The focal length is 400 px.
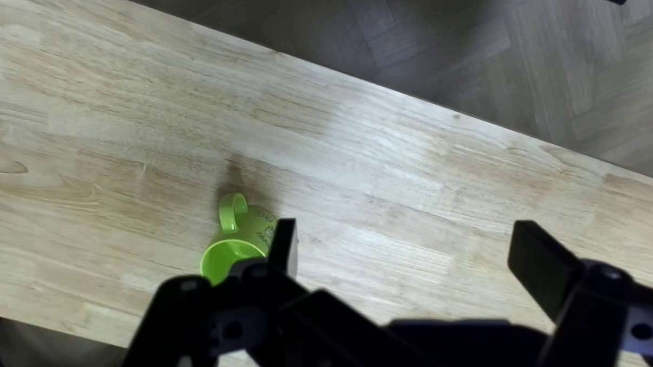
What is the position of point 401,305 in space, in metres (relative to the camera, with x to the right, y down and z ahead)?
(0.113, 0.185, 0.599)

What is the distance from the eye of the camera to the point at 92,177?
53.6 cm

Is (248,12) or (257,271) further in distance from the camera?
(248,12)

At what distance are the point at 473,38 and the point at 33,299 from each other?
1.151 meters

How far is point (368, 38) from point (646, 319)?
1.112 m

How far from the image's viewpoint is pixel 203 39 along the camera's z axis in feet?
1.542

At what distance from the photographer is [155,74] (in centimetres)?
48.5

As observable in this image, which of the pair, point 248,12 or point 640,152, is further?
point 640,152

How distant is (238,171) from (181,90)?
0.122 m

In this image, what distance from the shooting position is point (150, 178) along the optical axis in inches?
21.04

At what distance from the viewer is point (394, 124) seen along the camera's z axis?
0.499 meters

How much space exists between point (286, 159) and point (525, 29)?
922mm

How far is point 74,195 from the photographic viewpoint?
547mm

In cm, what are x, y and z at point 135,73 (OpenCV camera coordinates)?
(-23.1, -13.3, 48.5)

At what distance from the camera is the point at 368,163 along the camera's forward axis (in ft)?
1.702

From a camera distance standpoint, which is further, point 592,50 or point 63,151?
point 592,50

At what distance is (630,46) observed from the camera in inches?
43.38

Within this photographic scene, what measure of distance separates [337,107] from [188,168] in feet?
0.695

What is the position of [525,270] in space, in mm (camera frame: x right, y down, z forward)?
(74, 32, 147)

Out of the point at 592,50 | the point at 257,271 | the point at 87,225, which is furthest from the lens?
the point at 592,50

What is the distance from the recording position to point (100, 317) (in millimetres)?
623

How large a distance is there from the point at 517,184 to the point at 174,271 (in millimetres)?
498

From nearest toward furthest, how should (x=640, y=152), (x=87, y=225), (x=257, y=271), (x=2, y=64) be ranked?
(x=257, y=271) < (x=2, y=64) < (x=87, y=225) < (x=640, y=152)
